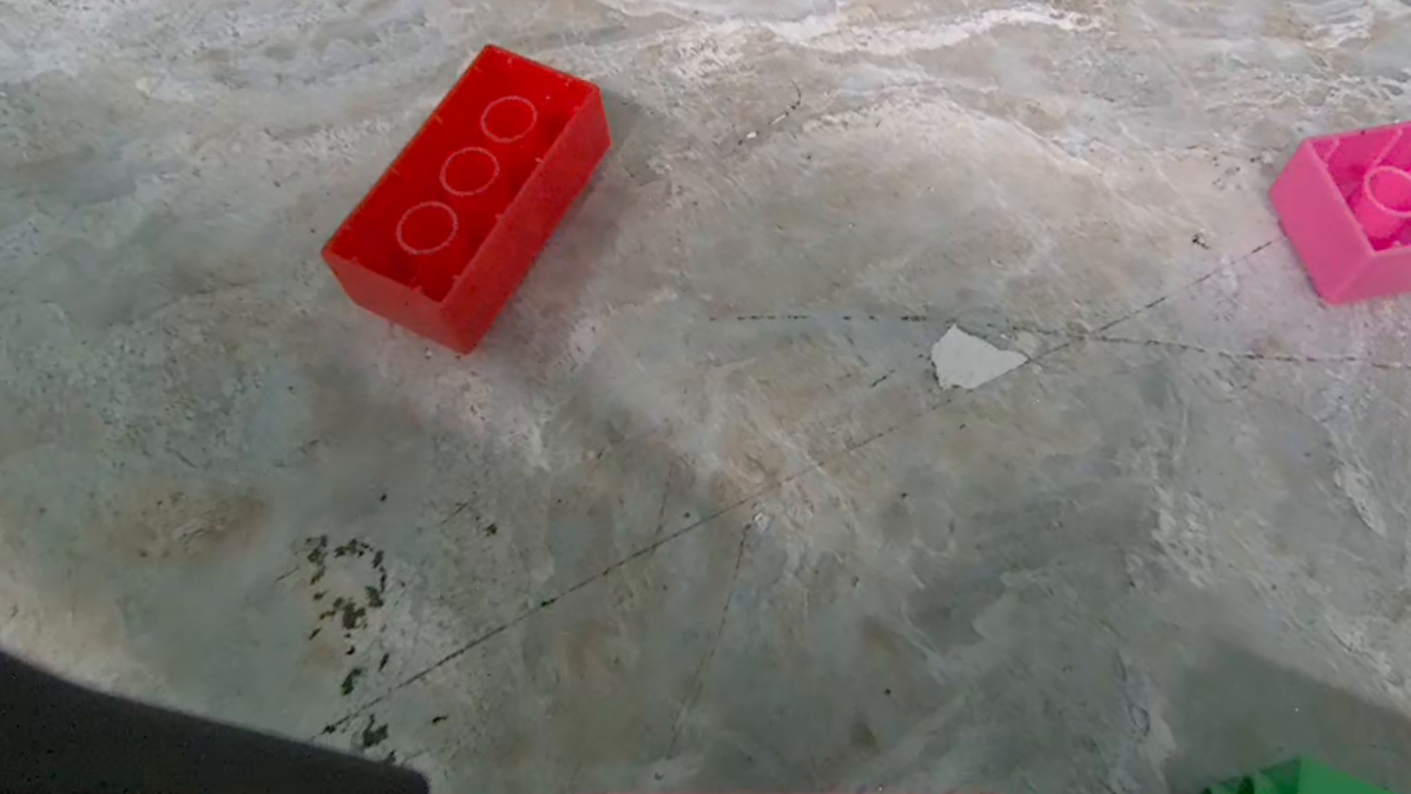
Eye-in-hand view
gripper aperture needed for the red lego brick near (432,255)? 3.7 centimeters
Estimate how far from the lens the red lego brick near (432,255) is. 19.9 centimeters
